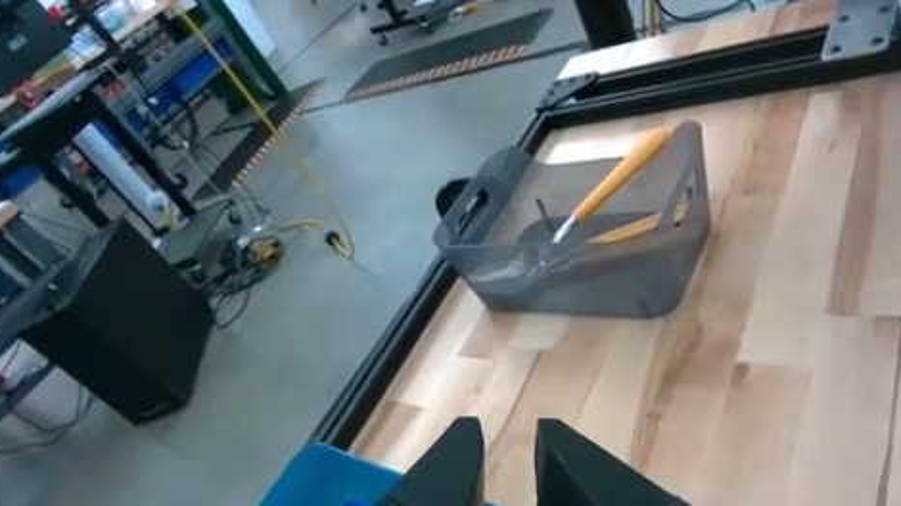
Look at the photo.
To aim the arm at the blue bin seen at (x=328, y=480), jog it 9.7 centimetres left and 18.5 centimetres down.
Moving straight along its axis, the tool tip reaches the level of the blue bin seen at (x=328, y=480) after 27.2 centimetres.
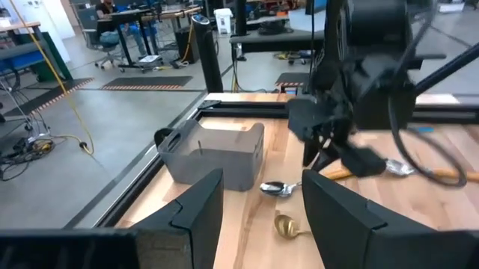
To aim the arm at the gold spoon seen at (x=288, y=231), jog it 6.2 centimetres right and 21.0 centimetres down.
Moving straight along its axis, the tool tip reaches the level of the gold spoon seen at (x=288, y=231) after 20.6 centimetres.
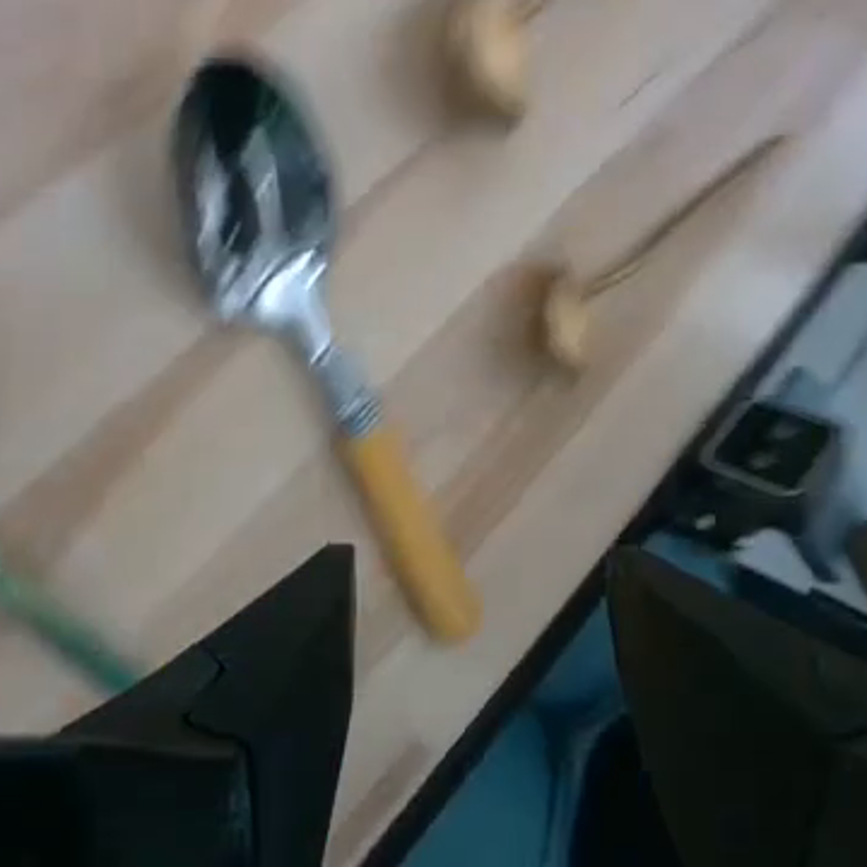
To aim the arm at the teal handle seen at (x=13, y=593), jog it 9.8 centimetres left and 3.4 centimetres down.
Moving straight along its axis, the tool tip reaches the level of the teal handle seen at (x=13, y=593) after 5.1 centimetres.
